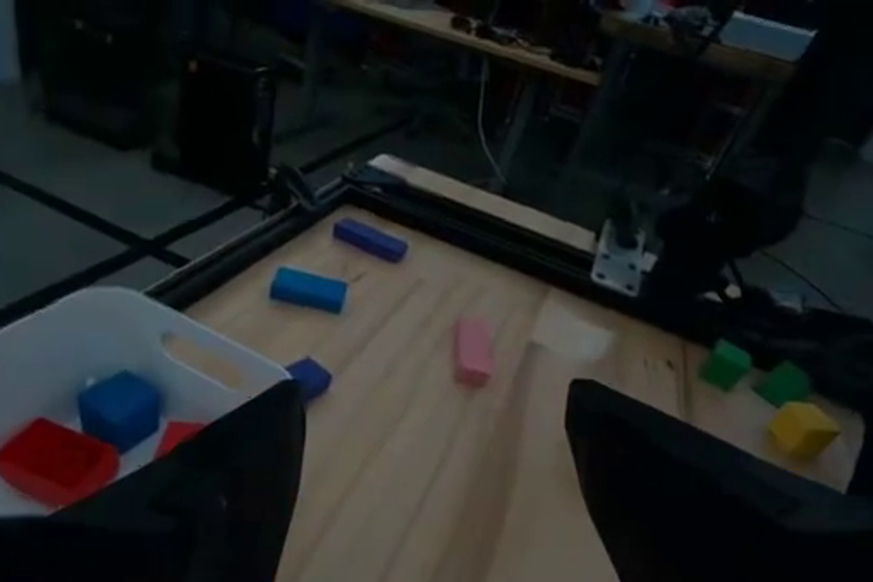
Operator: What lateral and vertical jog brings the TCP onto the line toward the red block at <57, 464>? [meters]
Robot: 0.179 m left, 0.111 m down.
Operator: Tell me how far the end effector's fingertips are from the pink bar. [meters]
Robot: About 0.356 m.
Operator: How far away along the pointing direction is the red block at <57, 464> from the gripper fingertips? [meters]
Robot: About 0.138 m.
